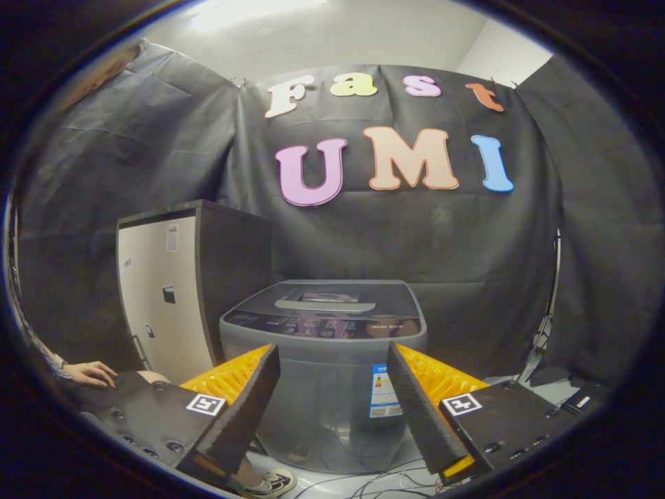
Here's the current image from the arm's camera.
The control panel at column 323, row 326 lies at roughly 35 centimeters from the camera.
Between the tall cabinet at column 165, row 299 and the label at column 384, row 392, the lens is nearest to the label.
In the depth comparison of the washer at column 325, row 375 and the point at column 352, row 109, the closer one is the washer at column 325, row 375.
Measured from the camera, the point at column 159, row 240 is 37 centimeters away.
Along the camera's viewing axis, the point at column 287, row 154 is 83 centimeters out.
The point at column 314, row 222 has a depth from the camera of 80 centimeters.
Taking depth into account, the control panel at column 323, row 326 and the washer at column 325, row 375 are 9 centimeters apart.
